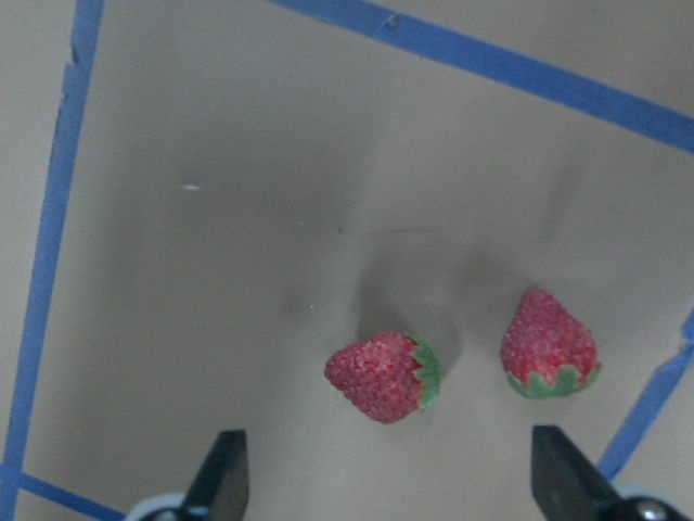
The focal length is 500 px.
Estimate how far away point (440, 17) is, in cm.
15.9
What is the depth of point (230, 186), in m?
0.182
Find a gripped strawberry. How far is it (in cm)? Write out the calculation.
Location: (386, 373)
Endpoints: (346, 396), (433, 354)
Span in pixels = √((433 - 346)² + (396 - 354)²) = 97 px
Real span ≈ 3.3 cm
Distance from the camera = focal length × real span / span in pixels = 500 × 3.3 / 97 = 17.0 cm
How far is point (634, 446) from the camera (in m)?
0.191
